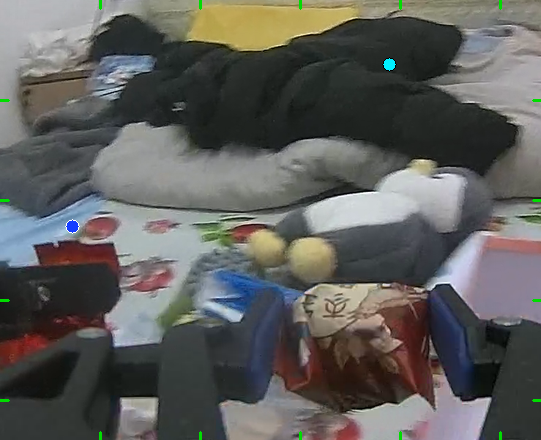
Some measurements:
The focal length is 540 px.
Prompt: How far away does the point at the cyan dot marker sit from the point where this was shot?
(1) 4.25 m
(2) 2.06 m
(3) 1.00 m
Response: (3)

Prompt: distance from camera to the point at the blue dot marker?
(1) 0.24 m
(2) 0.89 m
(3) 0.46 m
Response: (2)

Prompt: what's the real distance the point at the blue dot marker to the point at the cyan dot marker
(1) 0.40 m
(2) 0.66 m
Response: (2)

